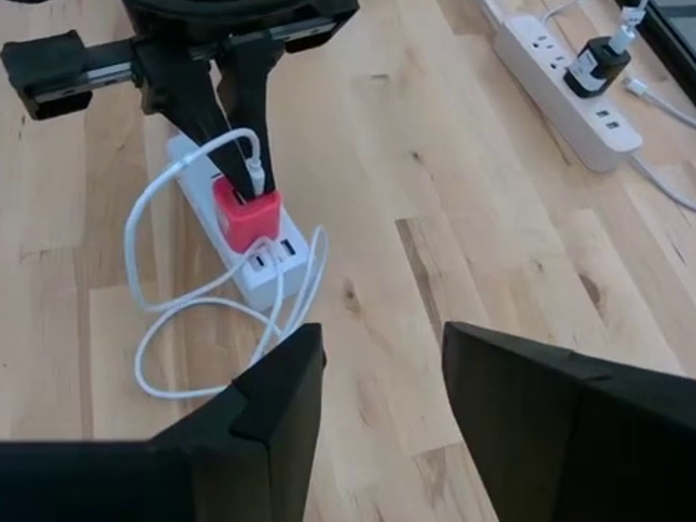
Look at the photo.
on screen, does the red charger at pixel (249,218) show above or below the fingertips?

Above

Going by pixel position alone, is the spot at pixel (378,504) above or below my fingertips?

Below

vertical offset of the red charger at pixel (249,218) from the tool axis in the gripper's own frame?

Down: 0.020 meters

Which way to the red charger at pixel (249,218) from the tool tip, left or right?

Left

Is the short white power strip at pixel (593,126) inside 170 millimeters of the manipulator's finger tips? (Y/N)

N

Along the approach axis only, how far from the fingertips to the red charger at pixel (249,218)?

Approx. 0.172 meters

